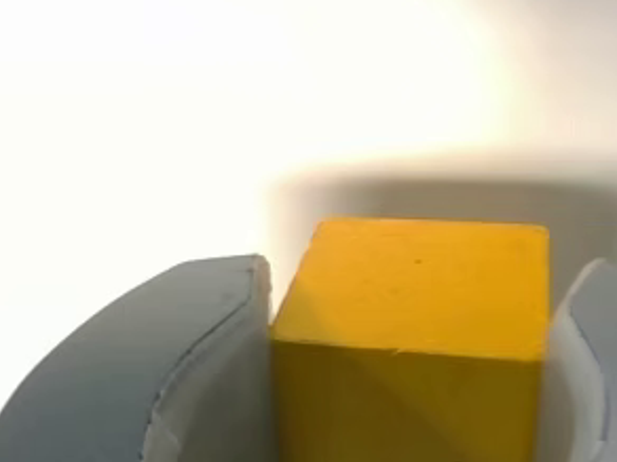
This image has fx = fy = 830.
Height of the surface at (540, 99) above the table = 0 mm.
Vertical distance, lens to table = 170 mm.
